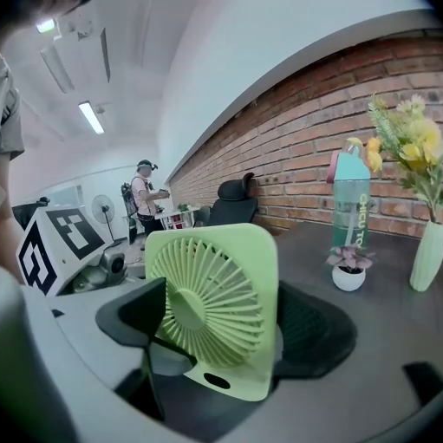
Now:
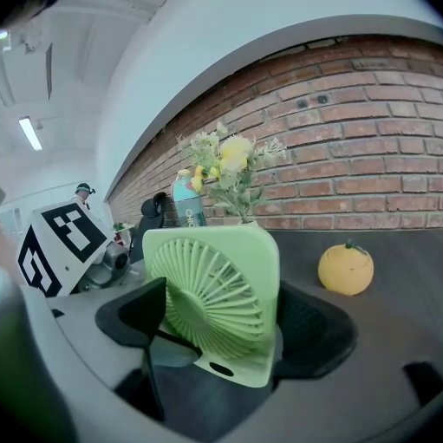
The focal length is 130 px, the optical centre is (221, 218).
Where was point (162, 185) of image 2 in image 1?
[247, 166]
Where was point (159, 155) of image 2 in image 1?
[247, 131]
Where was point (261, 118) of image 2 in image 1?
[394, 101]
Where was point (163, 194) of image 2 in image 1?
[251, 175]
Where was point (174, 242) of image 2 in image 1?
moved
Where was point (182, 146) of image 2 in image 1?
[284, 120]
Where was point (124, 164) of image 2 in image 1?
[197, 143]
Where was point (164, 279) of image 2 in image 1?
on the gripper
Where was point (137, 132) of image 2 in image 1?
[221, 103]
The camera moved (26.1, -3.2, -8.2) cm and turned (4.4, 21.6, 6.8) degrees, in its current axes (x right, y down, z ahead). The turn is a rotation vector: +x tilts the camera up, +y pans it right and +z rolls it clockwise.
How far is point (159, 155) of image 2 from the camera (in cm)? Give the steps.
Same point in image 1: (247, 131)
Lens distortion: too large to triangulate
Depth ≈ 85.3 cm
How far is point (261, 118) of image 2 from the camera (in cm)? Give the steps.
Same point in image 1: (394, 101)
Lens distortion: too large to triangulate
Depth ≈ 41.0 cm
